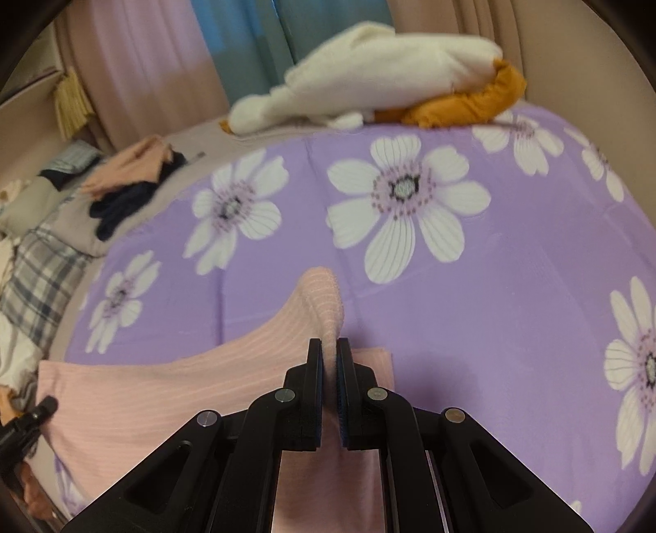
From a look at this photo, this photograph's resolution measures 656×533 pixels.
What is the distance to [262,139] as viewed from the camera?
56.1 cm

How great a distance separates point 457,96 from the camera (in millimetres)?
323

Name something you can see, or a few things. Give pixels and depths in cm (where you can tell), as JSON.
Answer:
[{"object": "plaid pillow", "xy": [37, 279]}, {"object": "dark garment", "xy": [123, 204], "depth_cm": 48.8}, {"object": "white plush goose", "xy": [385, 70], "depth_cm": 31.4}]

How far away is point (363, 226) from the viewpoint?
31.5cm

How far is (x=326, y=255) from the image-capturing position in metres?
0.314

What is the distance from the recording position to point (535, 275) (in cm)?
21.1

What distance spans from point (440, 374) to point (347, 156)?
34.3 cm

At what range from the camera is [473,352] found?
0.638ft

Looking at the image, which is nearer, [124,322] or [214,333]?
[214,333]

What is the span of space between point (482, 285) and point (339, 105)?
434mm

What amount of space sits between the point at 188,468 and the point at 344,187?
14.36 inches

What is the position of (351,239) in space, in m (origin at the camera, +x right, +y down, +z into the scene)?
(0.031, -0.053, 0.313)

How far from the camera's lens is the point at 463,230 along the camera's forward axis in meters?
0.262

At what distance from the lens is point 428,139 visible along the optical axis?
353 mm

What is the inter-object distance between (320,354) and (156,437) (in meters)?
0.159

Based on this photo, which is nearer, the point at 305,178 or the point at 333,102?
the point at 305,178

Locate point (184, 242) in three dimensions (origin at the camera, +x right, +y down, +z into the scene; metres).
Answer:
(-0.280, -0.077, 0.440)
